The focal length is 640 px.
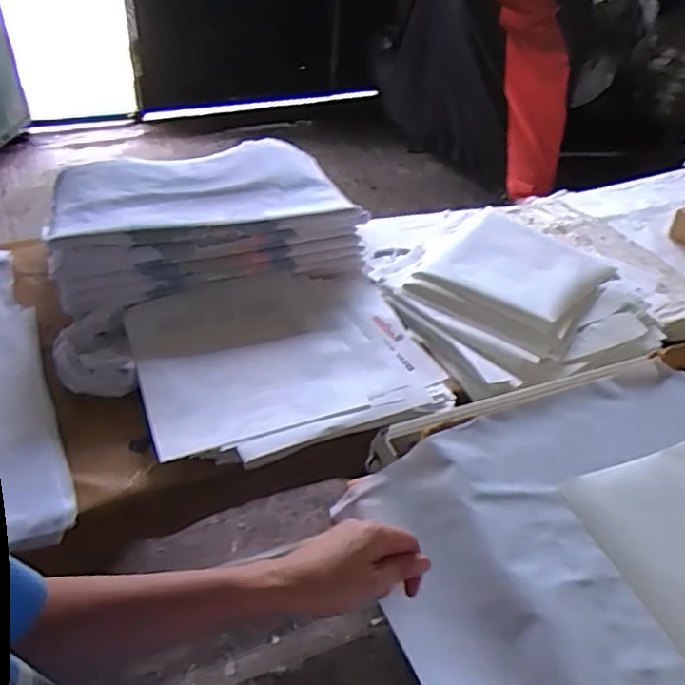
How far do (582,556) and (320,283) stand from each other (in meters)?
0.74

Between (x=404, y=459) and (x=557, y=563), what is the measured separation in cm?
19.4

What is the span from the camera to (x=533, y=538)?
0.64 m

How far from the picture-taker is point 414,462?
72.4 centimetres

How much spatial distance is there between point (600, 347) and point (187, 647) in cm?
111.5

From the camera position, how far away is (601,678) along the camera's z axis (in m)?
0.54

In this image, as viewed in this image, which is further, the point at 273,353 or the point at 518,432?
the point at 273,353

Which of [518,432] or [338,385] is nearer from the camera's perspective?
[518,432]

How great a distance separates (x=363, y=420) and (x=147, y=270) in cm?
48.4

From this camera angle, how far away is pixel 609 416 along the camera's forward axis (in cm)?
76.9

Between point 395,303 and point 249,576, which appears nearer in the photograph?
point 249,576

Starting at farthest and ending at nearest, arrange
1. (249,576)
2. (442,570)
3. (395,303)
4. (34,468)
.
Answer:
(395,303) → (34,468) → (442,570) → (249,576)

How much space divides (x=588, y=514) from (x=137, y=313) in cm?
81.0

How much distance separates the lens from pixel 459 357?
1118mm

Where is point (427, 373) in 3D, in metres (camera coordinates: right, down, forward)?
(0.141, 0.051, 1.055)

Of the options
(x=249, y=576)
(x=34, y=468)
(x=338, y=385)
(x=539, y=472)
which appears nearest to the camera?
(x=249, y=576)

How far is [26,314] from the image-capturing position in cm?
115.4

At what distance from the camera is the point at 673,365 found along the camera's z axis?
0.84 meters

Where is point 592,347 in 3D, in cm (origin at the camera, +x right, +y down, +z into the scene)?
(45.2, 0.9, 115.5)

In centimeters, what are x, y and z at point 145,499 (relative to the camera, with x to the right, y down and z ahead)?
(-28.1, 22.3, 90.8)

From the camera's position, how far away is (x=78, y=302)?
43.87 inches

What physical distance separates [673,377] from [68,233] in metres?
0.99

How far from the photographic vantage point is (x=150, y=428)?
0.92 metres
